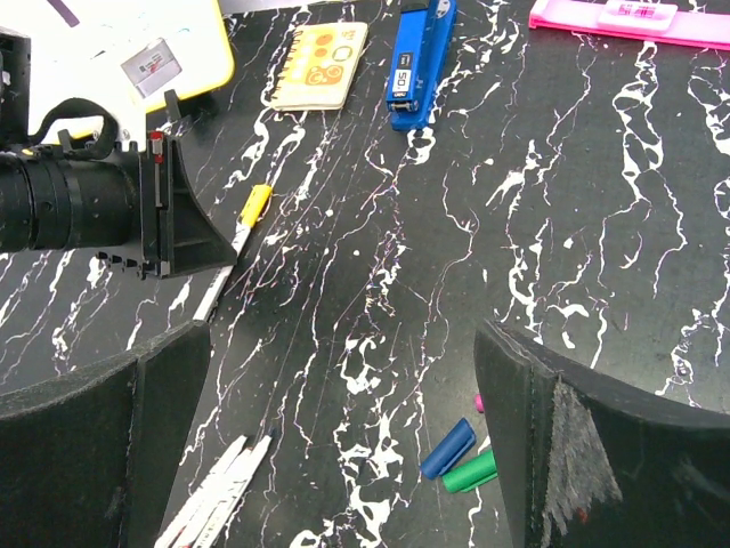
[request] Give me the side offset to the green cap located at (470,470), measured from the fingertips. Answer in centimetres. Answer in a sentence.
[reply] Seen from the wrist camera, the green cap located at (470,470) is offset from the fingertips by 7.0 centimetres right.
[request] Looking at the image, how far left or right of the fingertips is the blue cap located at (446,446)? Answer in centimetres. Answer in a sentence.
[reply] Measured sideways from the fingers, the position of the blue cap located at (446,446) is 5.7 centimetres right.
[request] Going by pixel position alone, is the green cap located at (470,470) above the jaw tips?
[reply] No.
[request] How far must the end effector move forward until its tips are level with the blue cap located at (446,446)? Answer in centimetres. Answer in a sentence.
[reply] In the pointing direction, the distance still to close between the jaws and the blue cap located at (446,446) is 1.1 centimetres.
